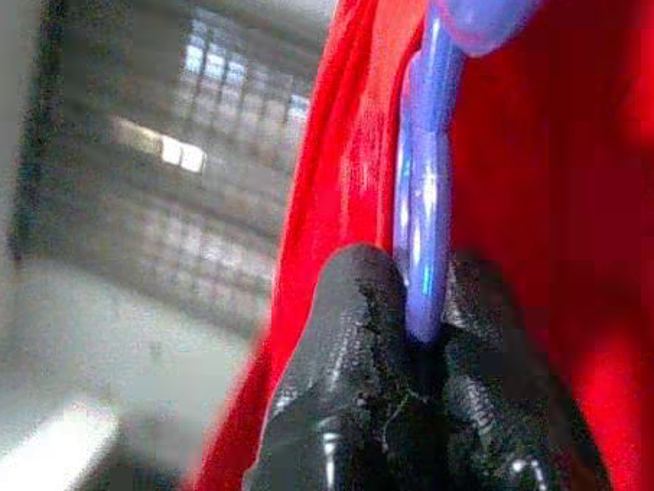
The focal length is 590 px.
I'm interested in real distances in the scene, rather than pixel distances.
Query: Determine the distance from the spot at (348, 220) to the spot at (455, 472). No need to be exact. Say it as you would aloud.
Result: Sixty-nine millimetres.
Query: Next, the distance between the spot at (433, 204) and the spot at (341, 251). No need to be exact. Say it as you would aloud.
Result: Seventeen millimetres.
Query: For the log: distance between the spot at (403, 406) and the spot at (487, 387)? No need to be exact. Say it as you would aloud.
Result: Nine millimetres.
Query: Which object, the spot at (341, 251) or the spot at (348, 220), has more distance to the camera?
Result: The spot at (348, 220).
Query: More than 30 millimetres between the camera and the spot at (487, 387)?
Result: Yes.
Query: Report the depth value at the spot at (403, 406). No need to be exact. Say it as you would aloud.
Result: Sixty-three millimetres.
